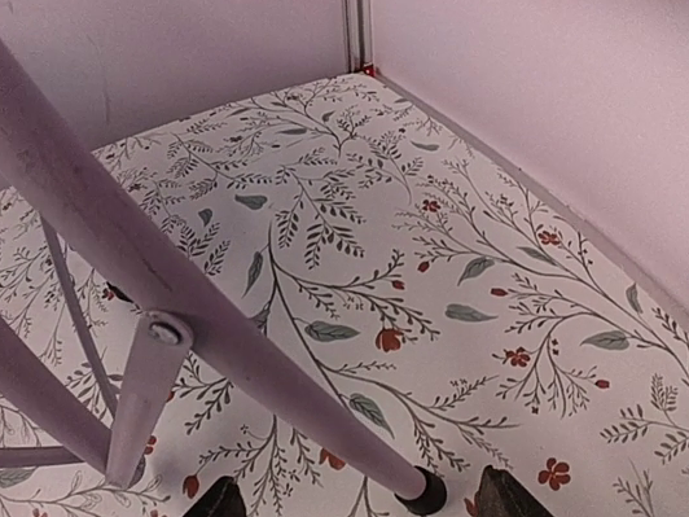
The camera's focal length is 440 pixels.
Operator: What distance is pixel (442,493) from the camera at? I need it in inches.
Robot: 6.7
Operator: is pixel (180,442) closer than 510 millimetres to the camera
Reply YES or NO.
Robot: YES
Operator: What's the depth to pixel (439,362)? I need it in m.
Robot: 0.234
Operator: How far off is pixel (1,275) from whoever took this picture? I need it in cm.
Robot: 31.5
